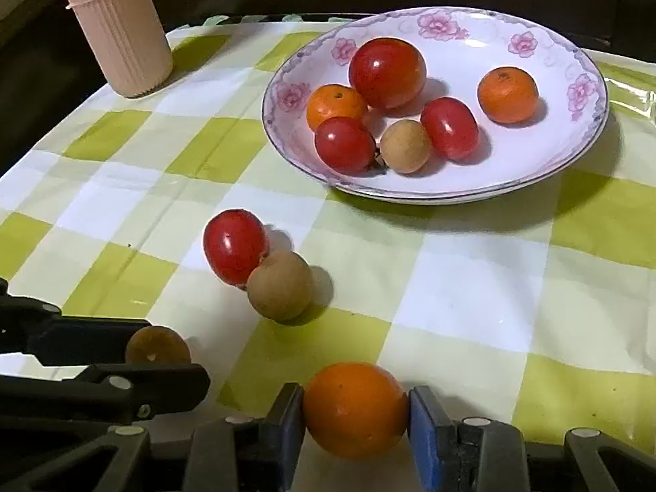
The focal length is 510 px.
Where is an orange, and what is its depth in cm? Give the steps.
Pixel: (354, 404)
Endpoints: (355, 362), (355, 458)
Size in pixels = 458 - 362 = 96 px
Real size ≈ 2.7 cm
Depth = focal length · real size / size in pixels = 510 · 2.7 / 96 = 14.3 cm
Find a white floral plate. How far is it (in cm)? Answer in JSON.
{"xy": [463, 42], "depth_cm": 29.8}
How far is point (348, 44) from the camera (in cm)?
30.0
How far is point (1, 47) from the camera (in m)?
0.36
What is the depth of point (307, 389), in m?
0.14
